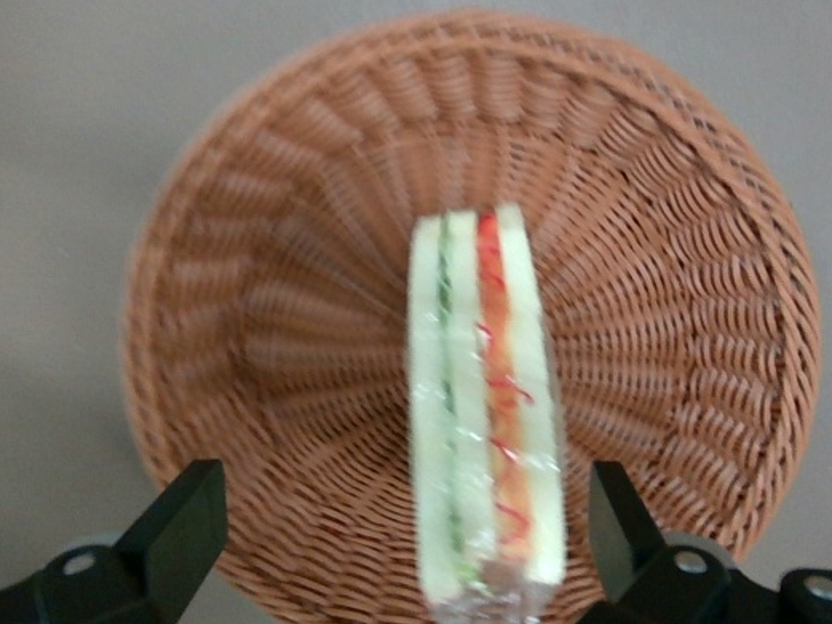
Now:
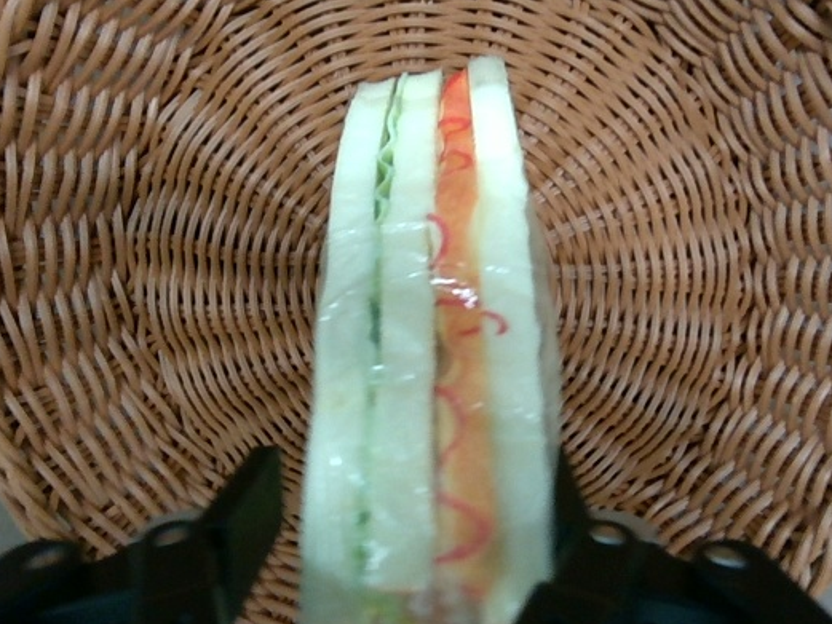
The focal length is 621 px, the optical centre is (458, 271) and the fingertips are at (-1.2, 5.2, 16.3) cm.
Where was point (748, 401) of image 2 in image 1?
[690, 434]
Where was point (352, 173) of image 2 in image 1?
[421, 289]
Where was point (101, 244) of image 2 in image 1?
[227, 323]
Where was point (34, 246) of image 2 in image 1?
[188, 327]
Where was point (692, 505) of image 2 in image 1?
[650, 507]
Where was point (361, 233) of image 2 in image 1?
[433, 335]
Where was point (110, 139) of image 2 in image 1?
[236, 248]
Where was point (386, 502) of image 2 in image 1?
[467, 511]
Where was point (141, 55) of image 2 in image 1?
[260, 192]
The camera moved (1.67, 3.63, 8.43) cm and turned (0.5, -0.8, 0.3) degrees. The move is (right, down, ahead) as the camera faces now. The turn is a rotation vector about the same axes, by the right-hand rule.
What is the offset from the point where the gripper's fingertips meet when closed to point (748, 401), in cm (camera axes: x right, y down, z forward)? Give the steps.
In image 1: (690, 434)
Lens distortion: small
With the camera's turn undone = (690, 434) rotated by (-0.5, 0.8, -0.3) degrees = (701, 439)
Disparity in x = 701 - 748 = -47 px
Pixels from centre = 701 - 458 = 243 px
Depth = (focal length × move right - pixels from centre × move ahead) / disparity = (621 × 1.67 - 243 × 8.43) / (-47) = (1037.07 - 2048.49) / (-47) = -1011.42 / (-47) = 21.5 cm
Right of the camera = (x - centre x) × depth / focal length = (748 - 458) × 21.5 / 621 = 10.0 cm
Down from the camera = (y - centre y) × depth / focal length = (401 - 271) × 21.5 / 621 = 4.5 cm
From the fingertips = (right, down, depth) - fingertips = (10.0, 4.5, 21.5) - (-1.2, 5.2, 16.3) = (11.2, -0.7, 5.2) cm
Is that point where the fingertips would close? no
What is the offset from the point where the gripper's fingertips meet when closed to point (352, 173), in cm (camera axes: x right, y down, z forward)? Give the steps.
In image 1: (421, 289)
Lens distortion: small
With the camera's turn undone = (421, 289) rotated by (-0.5, 0.8, -0.3) degrees = (430, 295)
Disparity in y = 295 - 173 = 122 px
Pixels from centre = 295 - 271 = 24 px
Depth = (focal length × move down - pixels from centre × move ahead) / disparity = (621 × 3.63 - 24 × 8.43) / 122 = (2254.23 - 202.32) / 122 = 2051.91 / 122 = 16.8 cm
Right of the camera = (x - centre x) × depth / focal length = (352 - 458) × 16.8 / 621 = -2.9 cm
Down from the camera = (y - centre y) × depth / focal length = (173 - 271) × 16.8 / 621 = -2.7 cm
From the fingertips = (right, down, depth) - fingertips = (-2.9, -2.7, 16.8) - (-1.2, 5.2, 16.3) = (-1.7, -7.9, 0.5) cm
Is that point where the fingertips would close? no
